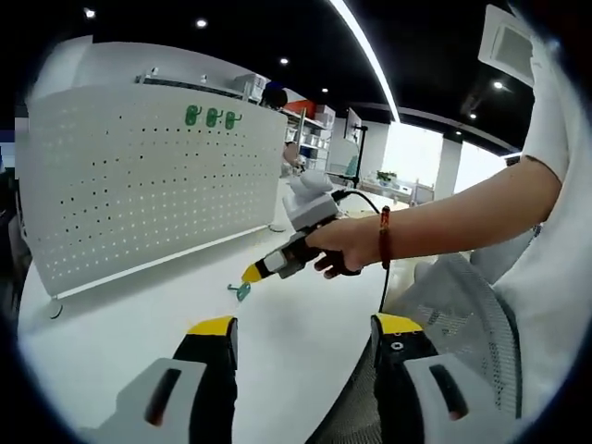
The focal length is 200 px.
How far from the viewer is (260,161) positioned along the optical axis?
0.526 meters

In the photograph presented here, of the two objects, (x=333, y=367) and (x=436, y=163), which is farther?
(x=436, y=163)

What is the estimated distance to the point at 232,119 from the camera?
15.59 inches

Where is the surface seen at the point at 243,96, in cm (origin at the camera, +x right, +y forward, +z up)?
(-79.6, 221.2, 180.9)

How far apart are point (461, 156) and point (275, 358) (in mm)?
6183

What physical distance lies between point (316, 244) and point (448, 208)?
16.9cm

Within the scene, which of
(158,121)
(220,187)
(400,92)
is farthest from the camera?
(400,92)

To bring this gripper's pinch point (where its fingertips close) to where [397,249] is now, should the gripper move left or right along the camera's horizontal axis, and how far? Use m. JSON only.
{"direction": "right", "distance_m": 0.112}

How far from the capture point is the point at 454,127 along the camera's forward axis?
11.453 feet

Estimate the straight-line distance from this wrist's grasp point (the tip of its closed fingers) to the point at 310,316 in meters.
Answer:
0.208

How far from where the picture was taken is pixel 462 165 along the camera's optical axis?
3847mm

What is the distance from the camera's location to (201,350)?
6.8 centimetres

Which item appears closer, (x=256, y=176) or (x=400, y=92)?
(x=256, y=176)

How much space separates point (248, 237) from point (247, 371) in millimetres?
404

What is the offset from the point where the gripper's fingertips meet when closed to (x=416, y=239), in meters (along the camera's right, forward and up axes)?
(0.131, 0.065, 0.036)

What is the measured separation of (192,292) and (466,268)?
1.484ft

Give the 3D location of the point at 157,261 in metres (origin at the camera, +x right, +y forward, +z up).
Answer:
(-0.318, 0.345, -0.077)

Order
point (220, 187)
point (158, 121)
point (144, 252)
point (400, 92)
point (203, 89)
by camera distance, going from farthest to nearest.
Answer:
point (400, 92), point (203, 89), point (220, 187), point (144, 252), point (158, 121)

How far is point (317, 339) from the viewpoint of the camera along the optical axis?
0.261m

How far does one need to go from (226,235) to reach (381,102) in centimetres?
514.6

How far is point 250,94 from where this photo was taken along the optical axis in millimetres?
2366

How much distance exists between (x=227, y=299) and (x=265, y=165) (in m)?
0.393

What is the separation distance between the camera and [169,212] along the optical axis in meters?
0.347

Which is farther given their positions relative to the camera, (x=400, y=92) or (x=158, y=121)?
(x=400, y=92)

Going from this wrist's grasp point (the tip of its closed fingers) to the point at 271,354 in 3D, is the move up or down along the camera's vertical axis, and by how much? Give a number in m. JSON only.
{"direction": "down", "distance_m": 0.124}

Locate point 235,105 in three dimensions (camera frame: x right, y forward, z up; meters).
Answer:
(-0.156, 0.385, 0.288)

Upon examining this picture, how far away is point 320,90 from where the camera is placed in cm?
405.8
